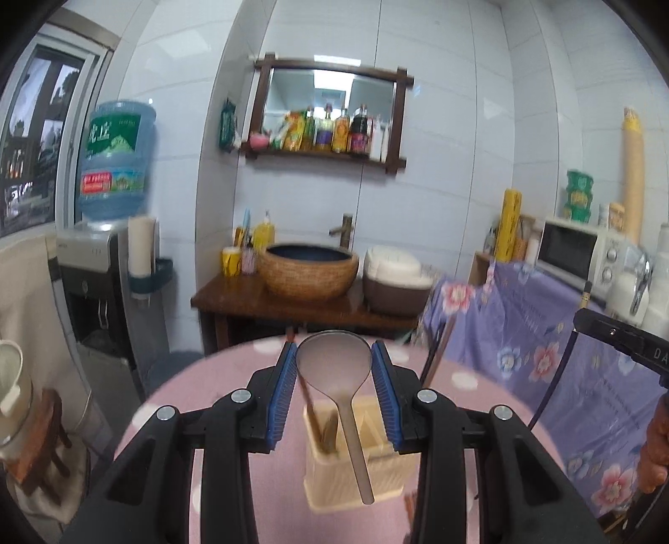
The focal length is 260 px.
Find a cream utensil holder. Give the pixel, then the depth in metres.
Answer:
(325, 483), 0.193 metres

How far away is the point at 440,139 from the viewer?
3.650 ft

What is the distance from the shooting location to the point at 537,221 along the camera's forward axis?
0.938 meters

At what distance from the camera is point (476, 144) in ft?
3.678

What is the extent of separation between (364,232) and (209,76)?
0.973m

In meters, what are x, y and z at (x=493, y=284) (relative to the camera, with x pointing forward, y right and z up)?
(1.049, 0.746, -0.054)

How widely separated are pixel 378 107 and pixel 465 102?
1.663 ft

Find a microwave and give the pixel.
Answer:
[583,252]

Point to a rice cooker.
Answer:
(395, 279)

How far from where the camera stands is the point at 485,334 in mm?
816

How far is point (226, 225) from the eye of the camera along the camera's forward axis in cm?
108.4

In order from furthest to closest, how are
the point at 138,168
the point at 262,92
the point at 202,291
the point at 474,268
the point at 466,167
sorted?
the point at 474,268 > the point at 466,167 > the point at 262,92 > the point at 202,291 > the point at 138,168

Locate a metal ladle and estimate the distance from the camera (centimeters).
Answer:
(334,364), 11.0 centimeters

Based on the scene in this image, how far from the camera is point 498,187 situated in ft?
3.901

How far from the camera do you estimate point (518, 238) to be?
3.431 ft

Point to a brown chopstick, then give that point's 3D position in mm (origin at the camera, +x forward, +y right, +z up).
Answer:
[308,399], at (234, -26, -126)

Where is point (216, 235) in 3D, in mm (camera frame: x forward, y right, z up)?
(980, -485, 153)

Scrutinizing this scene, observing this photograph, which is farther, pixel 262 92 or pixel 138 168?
pixel 262 92

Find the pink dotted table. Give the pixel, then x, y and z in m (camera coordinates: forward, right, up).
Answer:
(216, 378), at (0.445, -0.235, -0.210)

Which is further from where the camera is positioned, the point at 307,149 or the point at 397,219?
the point at 397,219

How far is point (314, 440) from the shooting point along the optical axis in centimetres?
19.6

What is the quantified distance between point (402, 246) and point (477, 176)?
58.9 centimetres

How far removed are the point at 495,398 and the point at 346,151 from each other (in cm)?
104.6
